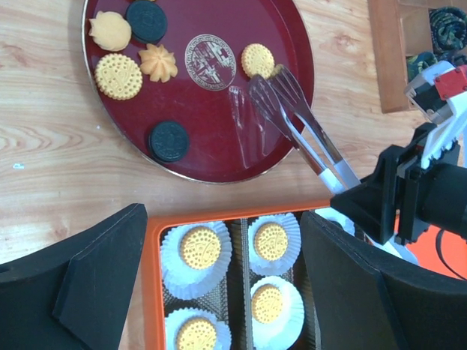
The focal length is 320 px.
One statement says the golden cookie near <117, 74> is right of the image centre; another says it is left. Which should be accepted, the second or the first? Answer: the second
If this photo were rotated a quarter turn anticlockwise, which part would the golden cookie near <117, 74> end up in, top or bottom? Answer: bottom
